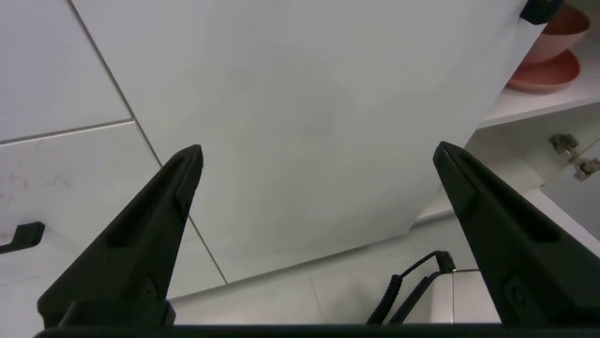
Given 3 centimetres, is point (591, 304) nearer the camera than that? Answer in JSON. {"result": false}
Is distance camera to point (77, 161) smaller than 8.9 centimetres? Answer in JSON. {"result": false}
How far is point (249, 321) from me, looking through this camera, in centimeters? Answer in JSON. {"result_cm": 59.4}
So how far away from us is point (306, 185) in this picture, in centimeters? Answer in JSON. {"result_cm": 32.0}
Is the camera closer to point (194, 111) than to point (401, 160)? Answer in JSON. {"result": true}
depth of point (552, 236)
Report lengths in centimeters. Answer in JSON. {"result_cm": 7.9}
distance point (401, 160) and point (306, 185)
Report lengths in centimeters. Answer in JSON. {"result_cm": 11.4}
